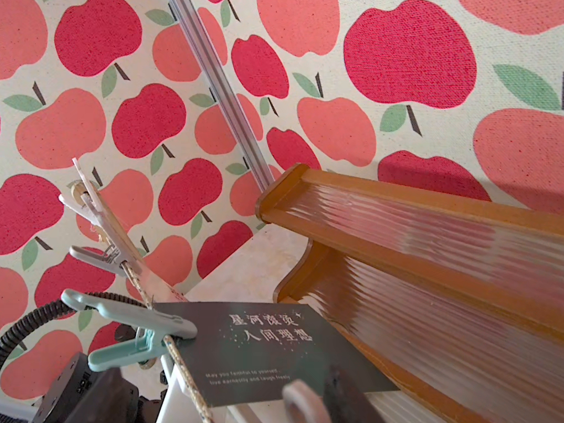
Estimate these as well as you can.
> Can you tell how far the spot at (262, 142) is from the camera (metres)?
about 0.944 metres
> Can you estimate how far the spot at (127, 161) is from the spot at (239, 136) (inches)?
about 11.6 inches
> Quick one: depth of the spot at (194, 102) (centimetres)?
about 88.2 centimetres
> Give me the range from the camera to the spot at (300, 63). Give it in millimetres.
about 651 millimetres
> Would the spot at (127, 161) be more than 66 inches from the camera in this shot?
no
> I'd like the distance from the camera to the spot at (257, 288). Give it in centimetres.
about 87.1 centimetres
